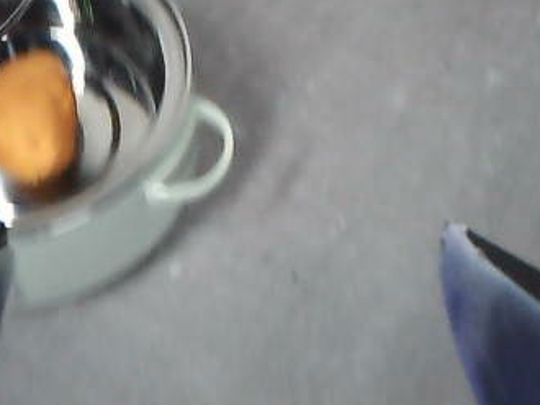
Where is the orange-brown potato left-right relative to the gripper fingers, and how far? Left 0.128 metres.
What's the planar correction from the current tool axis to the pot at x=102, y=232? Left 0.074 metres; down 0.160 metres.
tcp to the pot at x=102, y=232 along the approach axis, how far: 0.264 metres.
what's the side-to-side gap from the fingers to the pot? Left 0.074 metres.
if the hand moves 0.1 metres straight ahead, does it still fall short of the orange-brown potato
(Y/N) Y.
